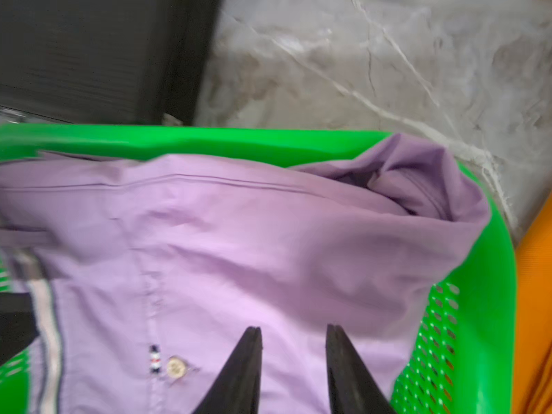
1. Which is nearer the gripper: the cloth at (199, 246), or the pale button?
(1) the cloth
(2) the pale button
(1) the cloth
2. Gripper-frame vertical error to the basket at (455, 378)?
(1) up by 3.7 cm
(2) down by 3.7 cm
(2) down by 3.7 cm
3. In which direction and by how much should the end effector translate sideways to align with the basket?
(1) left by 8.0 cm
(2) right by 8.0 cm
(2) right by 8.0 cm
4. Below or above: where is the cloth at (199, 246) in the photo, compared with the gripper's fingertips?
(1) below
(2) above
(2) above
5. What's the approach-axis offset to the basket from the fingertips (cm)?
0.6 cm
